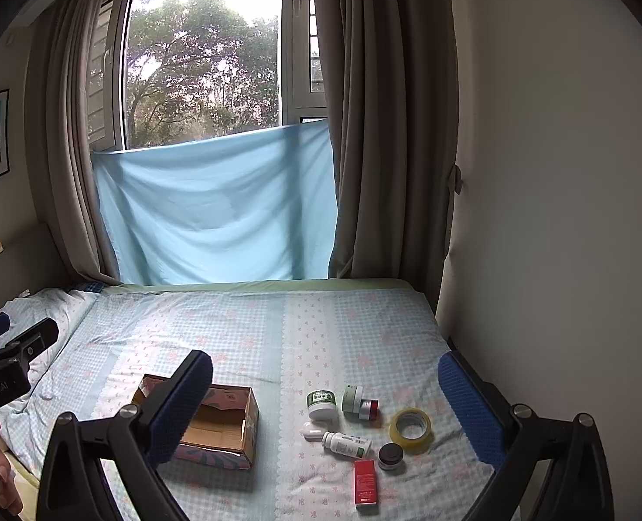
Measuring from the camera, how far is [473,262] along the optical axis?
846mm

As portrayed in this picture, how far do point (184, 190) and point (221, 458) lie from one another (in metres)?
1.113

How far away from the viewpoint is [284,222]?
4.000 ft

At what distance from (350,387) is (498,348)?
497mm

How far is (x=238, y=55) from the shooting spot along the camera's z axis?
0.896 metres

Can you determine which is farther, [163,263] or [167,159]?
[163,263]

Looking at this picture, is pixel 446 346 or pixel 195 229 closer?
pixel 446 346

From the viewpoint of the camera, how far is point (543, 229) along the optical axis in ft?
1.624

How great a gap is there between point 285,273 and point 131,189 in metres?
0.943

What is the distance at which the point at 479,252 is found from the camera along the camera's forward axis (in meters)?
0.811

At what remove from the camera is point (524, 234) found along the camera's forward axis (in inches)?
22.51

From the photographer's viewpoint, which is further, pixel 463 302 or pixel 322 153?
pixel 322 153

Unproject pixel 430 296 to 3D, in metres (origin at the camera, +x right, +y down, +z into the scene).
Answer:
(0.486, 0.158, 1.112)

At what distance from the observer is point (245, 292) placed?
103.4cm

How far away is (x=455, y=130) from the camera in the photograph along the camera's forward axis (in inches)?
31.88

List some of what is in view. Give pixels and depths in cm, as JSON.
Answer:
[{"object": "cardboard box", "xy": [248, 420], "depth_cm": 48.1}, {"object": "bed", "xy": [245, 320], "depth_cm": 89.2}]

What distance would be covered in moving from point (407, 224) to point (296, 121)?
0.642 meters

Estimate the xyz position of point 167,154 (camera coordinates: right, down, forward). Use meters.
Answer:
(-0.720, -0.511, 1.036)
